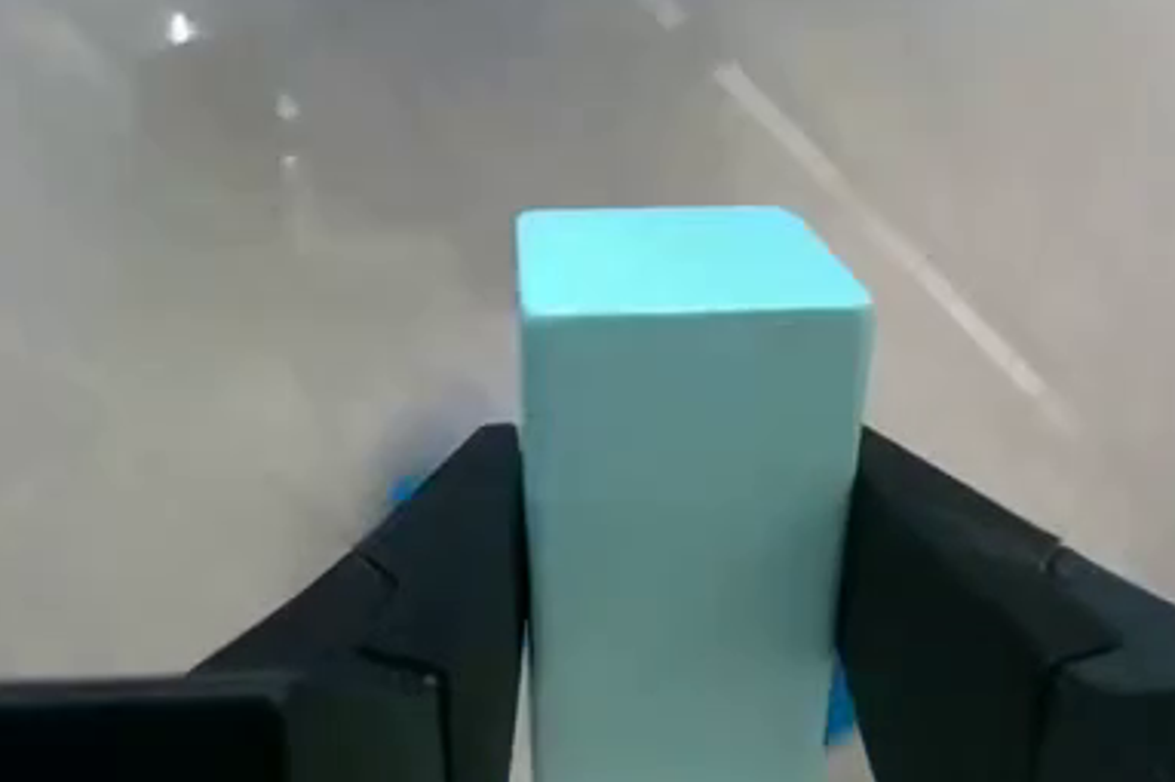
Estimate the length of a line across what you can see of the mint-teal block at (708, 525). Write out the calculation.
True size ≈ 2.9 cm
Opposite edges: (530, 529), (846, 523)
Apparent size = √((846 - 530)² + (529 - 523)²) = 316 px
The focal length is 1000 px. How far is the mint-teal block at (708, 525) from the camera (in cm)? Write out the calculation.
Depth = focal length × true size / apparent size = 1000 × 2.9 / 316 = 9.2 cm
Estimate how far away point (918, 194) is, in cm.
20.1
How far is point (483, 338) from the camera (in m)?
0.194
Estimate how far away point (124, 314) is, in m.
0.181
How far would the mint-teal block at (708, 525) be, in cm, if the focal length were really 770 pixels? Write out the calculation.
Depth = focal length × true size / apparent size = 770 × 2.9 / 316 = 7.1 cm
